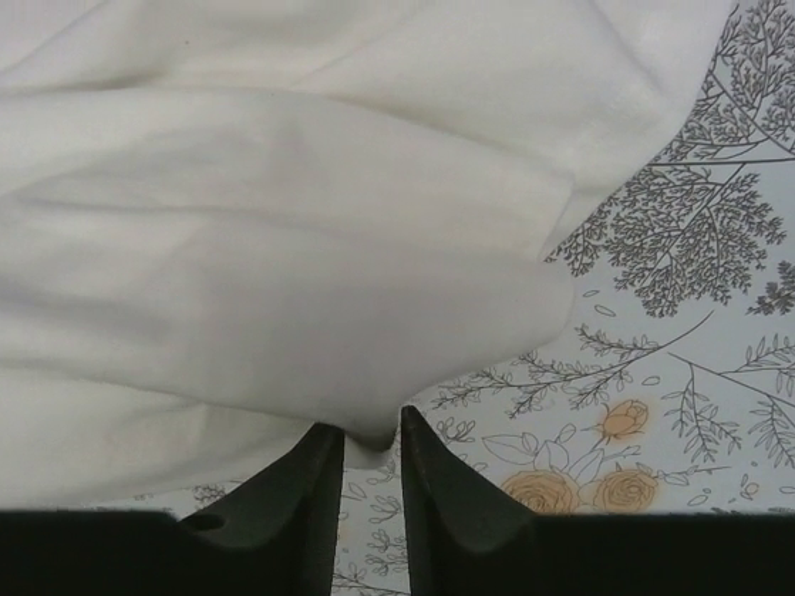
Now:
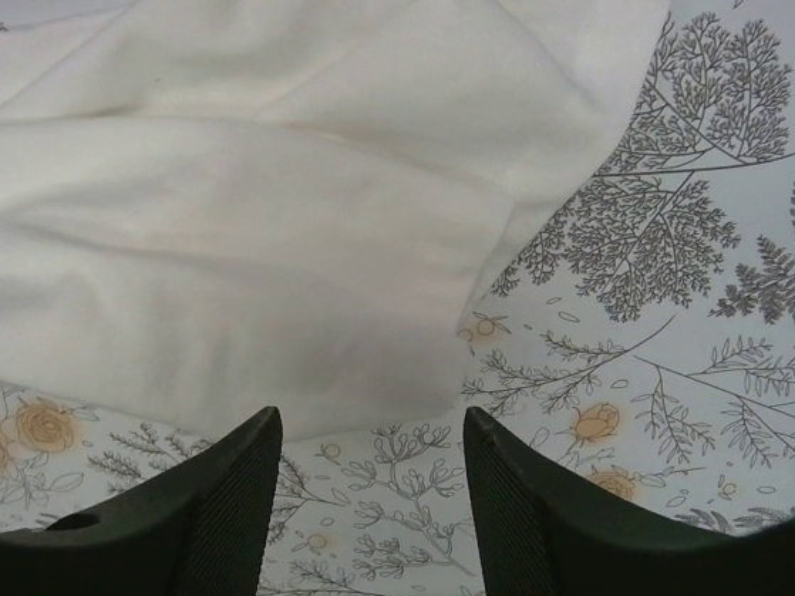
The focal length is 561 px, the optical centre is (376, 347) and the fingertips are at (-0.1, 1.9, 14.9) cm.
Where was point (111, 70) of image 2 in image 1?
[132, 31]
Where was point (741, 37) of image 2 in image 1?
out of view
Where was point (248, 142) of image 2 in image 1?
[291, 111]
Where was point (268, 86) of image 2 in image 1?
[305, 54]
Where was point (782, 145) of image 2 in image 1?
out of view
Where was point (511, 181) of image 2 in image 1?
[568, 161]
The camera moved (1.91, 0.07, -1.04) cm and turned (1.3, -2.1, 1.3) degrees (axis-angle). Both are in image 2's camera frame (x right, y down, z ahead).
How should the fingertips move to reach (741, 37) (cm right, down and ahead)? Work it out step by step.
Match in image 1: out of view, so can't triangulate
Estimated depth: about 18.0 cm
Right of the camera: about 11.9 cm
Down from the camera: about -10.1 cm
Offset = (right, down, depth) - fingertips = (11.9, -10.1, 18.0) - (-0.1, 1.9, 14.9) = (12.0, -12.0, 3.1) cm
Would the fingertips close on that exact spot? no
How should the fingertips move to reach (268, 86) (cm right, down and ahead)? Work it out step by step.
Match in image 1: (305, 54)
Lens distortion: small
With the camera's turn undone = (305, 54) rotated by (-1.3, 2.1, -1.3) degrees = (320, 73)
Disparity in x = 320 - 268 = 52 px
Pixels from centre = 320 - 376 = -56 px
Depth = (focal length * move right - pixels from centre * move ahead) / disparity = (561 * 1.91 - (-56) * (-1.04)) / 52 = (1071.51 - 58.24) / 52 = 1013.27 / 52 = 19.5 cm
Right of the camera = (x - centre x) * depth / focal length = (268 - 376) * 19.5 / 561 = -3.8 cm
Down from the camera = (y - centre y) * depth / focal length = (86 - 347) * 19.5 / 561 = -9.1 cm
Offset = (right, down, depth) - fingertips = (-3.8, -9.1, 19.5) - (-0.1, 1.9, 14.9) = (-3.7, -11.0, 4.6) cm
Would the fingertips close on that exact spot? no
